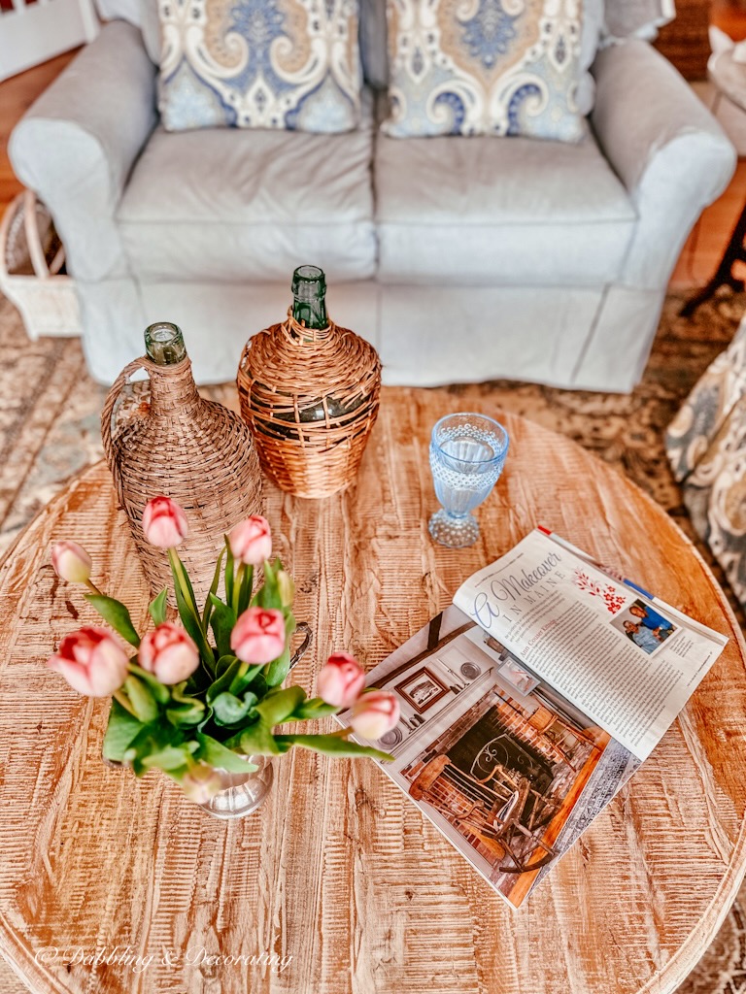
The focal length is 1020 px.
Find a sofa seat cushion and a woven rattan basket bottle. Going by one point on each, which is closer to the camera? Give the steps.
Sofa seat cushion: at (499, 213), depth ~ 194.5 cm
Woven rattan basket bottle: at (179, 458), depth ~ 111.0 cm
Compare the depths: 111.0 < 194.5
Answer: woven rattan basket bottle
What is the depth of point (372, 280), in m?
2.080
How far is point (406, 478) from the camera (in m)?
1.403
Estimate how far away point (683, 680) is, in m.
1.166
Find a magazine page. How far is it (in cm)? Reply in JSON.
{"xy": [493, 753], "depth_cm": 111.0}
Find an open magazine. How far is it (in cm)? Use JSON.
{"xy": [536, 705], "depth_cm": 115.4}
